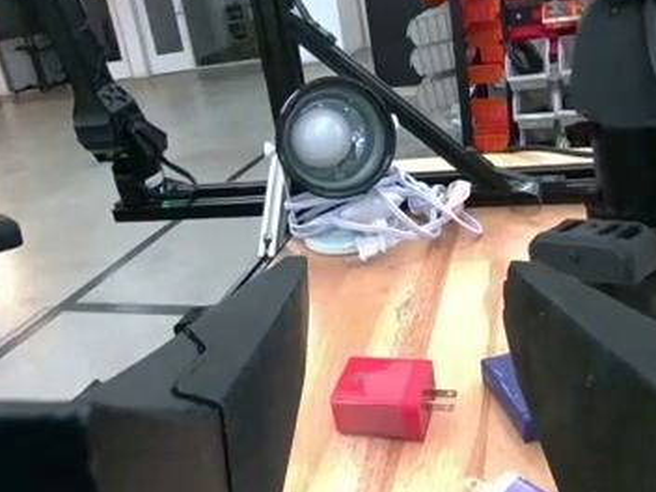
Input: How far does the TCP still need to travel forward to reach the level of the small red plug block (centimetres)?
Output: 19.5 cm
